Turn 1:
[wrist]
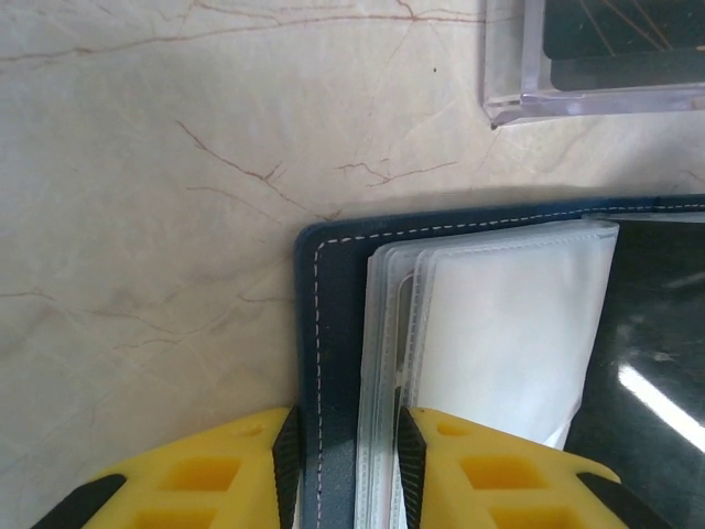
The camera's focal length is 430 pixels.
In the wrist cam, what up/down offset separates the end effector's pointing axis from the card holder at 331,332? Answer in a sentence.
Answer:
Moving 2.4 cm up aligns it.
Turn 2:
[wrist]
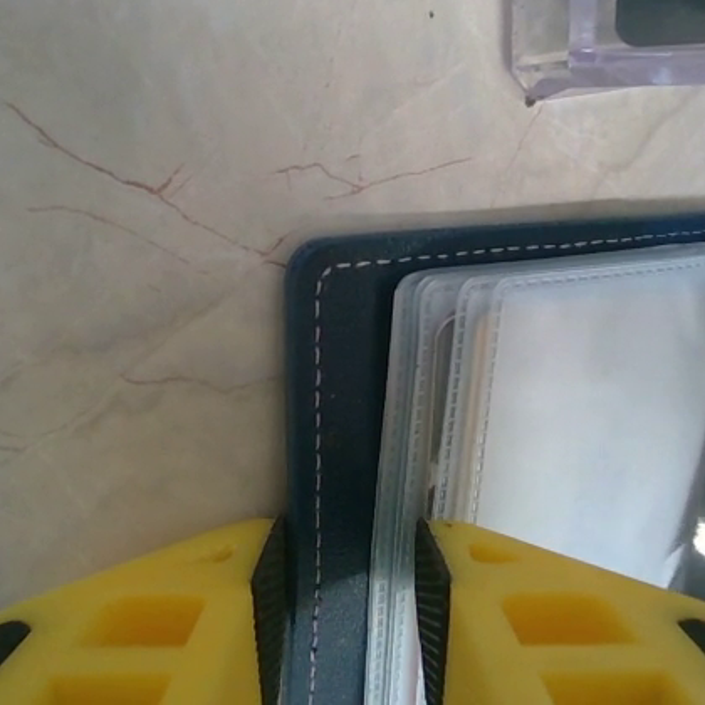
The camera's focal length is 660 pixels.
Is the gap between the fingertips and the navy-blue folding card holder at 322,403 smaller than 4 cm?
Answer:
yes
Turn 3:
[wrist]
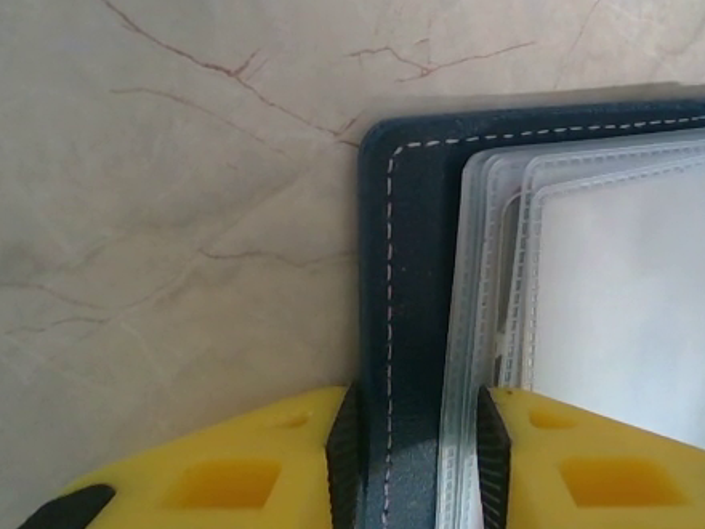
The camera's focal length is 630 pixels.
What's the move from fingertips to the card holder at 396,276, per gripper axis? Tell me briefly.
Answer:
0.3 cm left, 2.4 cm up and 0.2 cm forward, gripper frame.
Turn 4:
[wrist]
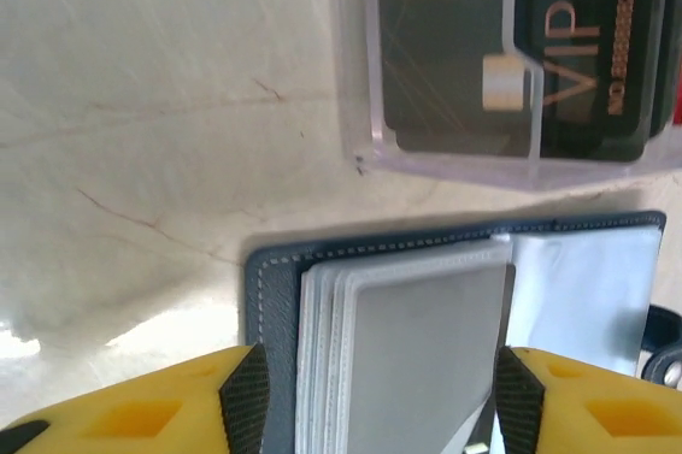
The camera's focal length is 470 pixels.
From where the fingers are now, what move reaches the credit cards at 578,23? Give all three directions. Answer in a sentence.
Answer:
Shift 3.8 cm right, 6.2 cm up and 2.7 cm forward.
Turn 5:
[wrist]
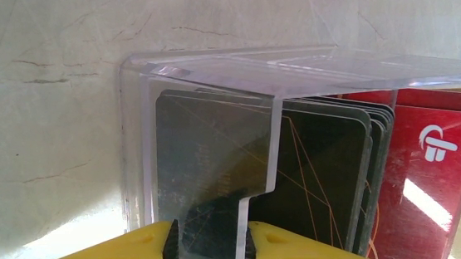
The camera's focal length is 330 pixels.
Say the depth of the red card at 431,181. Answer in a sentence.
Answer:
It's roughly 9.2 cm from the lens.
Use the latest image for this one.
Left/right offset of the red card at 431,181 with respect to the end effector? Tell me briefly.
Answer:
6.3 cm right or so.
